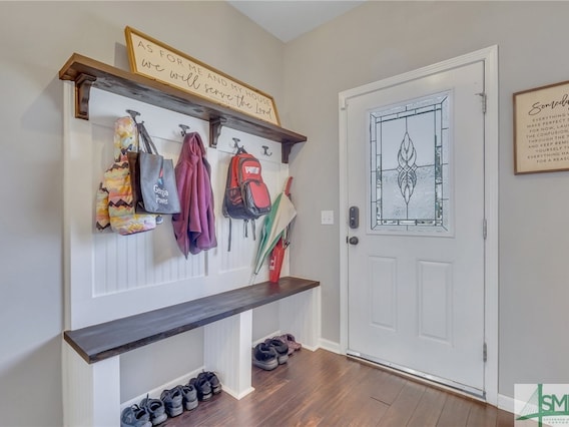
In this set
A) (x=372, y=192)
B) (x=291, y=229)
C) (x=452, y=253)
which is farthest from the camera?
(x=291, y=229)

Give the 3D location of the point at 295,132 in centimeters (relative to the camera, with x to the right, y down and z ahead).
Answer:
(10, -72, 252)

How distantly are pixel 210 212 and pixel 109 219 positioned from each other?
55 cm

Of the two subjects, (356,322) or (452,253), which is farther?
(356,322)

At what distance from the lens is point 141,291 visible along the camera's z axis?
5.50 ft

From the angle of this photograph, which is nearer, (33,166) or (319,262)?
(33,166)

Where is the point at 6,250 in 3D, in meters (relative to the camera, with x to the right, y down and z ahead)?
(-1.23, 0.16, 1.32)

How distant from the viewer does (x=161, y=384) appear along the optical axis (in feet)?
5.88

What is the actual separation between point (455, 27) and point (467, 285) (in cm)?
164

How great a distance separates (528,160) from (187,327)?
2.05 meters

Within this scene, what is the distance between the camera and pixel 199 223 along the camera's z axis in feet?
5.74

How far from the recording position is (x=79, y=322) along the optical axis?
4.76 ft

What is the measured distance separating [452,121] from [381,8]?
41.4 inches

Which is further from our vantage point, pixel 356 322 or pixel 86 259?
pixel 356 322

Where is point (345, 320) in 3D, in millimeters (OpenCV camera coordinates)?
(495, 865, 2289)

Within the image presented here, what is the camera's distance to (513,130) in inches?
61.6

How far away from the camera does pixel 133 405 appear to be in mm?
1648

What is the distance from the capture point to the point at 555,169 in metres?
1.44

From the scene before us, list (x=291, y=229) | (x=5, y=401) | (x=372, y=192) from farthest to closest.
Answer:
1. (x=291, y=229)
2. (x=372, y=192)
3. (x=5, y=401)

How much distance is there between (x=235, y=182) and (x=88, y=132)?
2.88 ft

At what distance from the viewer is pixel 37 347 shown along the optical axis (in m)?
1.39

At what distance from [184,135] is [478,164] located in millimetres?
1843

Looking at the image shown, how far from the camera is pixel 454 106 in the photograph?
1.77 m
